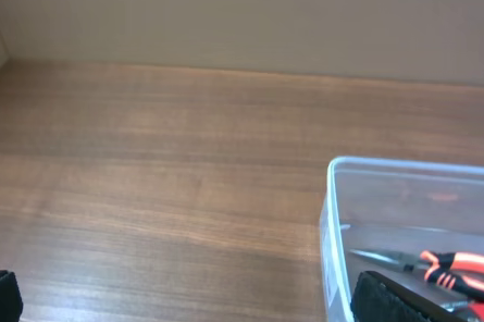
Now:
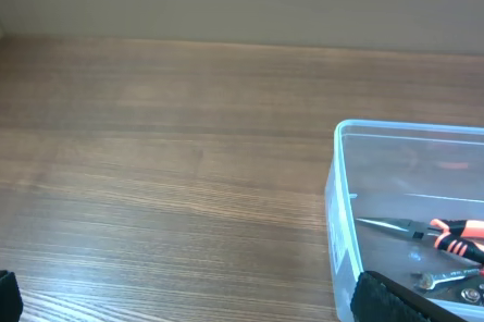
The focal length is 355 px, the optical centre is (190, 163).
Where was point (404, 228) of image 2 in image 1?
[395, 261]
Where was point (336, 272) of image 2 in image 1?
[330, 304]
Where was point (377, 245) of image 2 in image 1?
hidden
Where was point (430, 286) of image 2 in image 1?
hidden
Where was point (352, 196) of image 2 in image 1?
[345, 227]
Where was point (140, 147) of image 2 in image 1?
[141, 175]
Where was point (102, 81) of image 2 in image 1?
[105, 107]
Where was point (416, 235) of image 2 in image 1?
[406, 268]
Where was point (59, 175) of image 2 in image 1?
[62, 203]
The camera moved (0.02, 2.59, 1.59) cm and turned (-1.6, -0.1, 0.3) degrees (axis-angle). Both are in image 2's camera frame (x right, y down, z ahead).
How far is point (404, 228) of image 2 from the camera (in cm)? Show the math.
Match in image 1: (395, 261)
Lens distortion: small
Corrected for the turn = (395, 261) rotated by (1.6, 0.1, -0.3) degrees = (395, 249)
Disparity in y = 249 - 228 = 21 px
Pixels from centre = 249 - 163 = 86 px
Depth = (focal length * move down - pixels from centre * move ahead) / disparity = (355 * 2.59 - 86 * 1.59) / 21 = (919.45 - 136.74) / 21 = 782.71 / 21 = 37.3 cm
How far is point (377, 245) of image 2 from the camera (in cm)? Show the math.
Match in image 1: hidden, so can't triangulate
Estimated depth: about 37.0 cm
